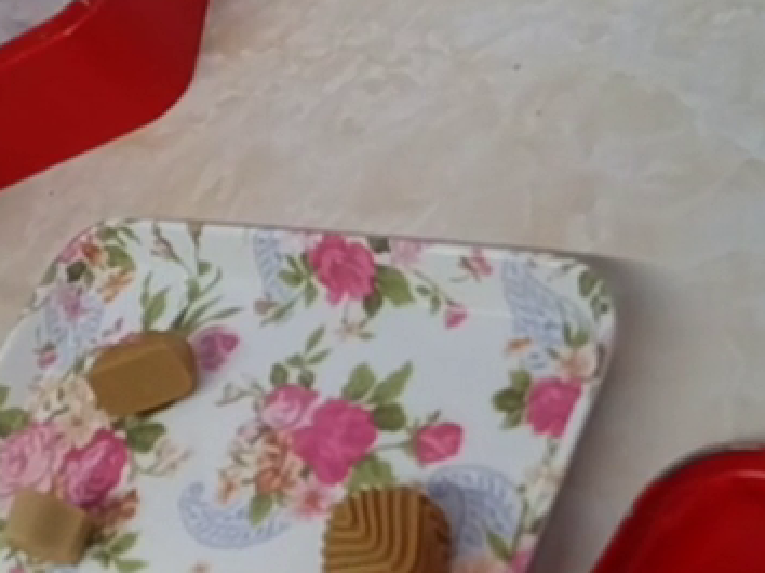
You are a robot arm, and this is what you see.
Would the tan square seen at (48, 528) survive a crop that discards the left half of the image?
no
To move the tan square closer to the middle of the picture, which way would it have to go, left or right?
right
